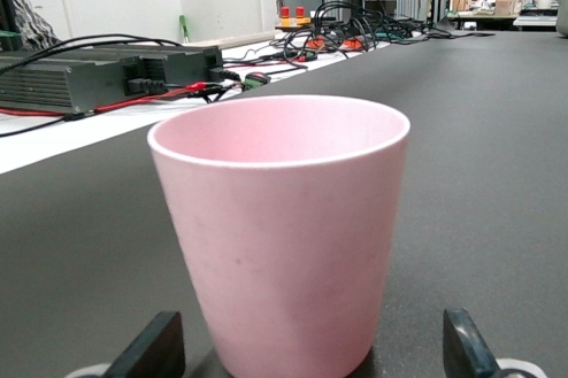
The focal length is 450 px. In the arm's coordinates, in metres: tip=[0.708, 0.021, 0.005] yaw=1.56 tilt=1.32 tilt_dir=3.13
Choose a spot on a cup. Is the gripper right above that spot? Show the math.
Cup: at (283, 184)
Going straight down, the gripper lands at: (316, 340)
Gap right in the image ≈ -0.001 m
Gap up in the image ≈ -0.042 m, ignoring height (the point only appears above the landing spot because of the viewpoint)
Image right, in the arm's axes = (cos(yaw), sin(yaw)) = (cos(1.56), sin(1.56)) = (0.011, 1.000)
Image up, in the arm's axes = (-sin(yaw), cos(yaw)) = (-1.000, 0.011)
Move = gap right * image right + gap up * image up = -0.001 * (0.011, 1.000) + (-0.042) * (-1.000, 0.011) = (0.042, -0.001) m
Goal = tip + move = (0.708, 0.021) + (0.042, -0.001) = (0.750, 0.020) m
Distance to move = sqrt(0.042^2 + (-0.001)^2) = 0.042 m
Lined up (within 0.02 m)? 0.042 >= 0.02, so no
